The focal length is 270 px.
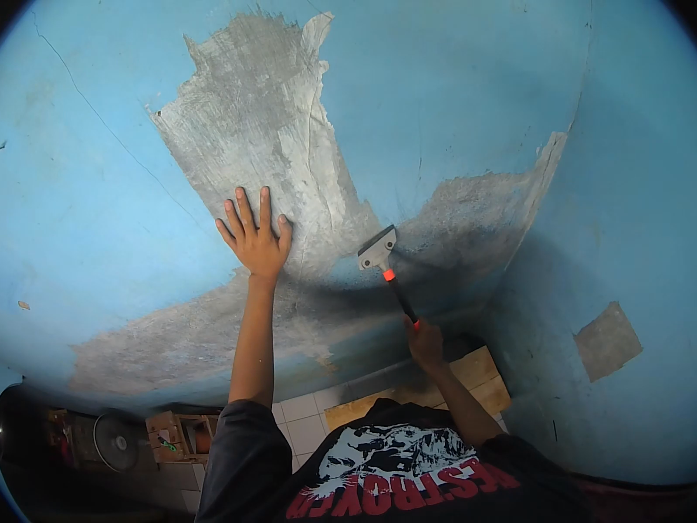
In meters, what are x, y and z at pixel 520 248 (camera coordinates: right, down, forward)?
(0.668, -0.054, 0.891)

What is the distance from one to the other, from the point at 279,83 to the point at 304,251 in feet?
1.100

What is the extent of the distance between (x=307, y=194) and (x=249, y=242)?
12.6cm

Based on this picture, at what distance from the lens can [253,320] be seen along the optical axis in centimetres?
41.7

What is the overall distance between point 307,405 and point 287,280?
66.41 inches

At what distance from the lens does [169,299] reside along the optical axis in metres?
0.504

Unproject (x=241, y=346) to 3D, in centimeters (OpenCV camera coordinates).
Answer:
(-17.5, 13.8, 39.8)

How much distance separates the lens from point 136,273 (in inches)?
15.91

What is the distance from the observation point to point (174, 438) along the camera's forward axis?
971mm

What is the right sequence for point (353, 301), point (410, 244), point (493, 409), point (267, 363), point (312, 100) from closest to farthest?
point (312, 100) → point (267, 363) → point (410, 244) → point (353, 301) → point (493, 409)

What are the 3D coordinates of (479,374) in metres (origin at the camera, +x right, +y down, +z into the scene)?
(0.765, 0.648, 1.324)

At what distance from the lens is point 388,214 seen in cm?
52.8

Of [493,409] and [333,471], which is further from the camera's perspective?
[493,409]

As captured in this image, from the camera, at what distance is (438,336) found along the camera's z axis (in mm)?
567

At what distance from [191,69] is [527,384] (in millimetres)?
1726

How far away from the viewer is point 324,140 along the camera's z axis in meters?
0.350

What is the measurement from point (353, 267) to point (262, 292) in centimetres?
25.5

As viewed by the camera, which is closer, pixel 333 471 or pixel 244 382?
pixel 333 471

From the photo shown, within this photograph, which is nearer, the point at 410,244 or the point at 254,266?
the point at 254,266

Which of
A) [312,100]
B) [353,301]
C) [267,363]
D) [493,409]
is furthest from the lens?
[493,409]

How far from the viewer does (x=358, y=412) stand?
1334 mm

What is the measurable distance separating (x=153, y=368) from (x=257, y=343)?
766 mm

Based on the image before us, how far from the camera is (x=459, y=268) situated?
0.873m
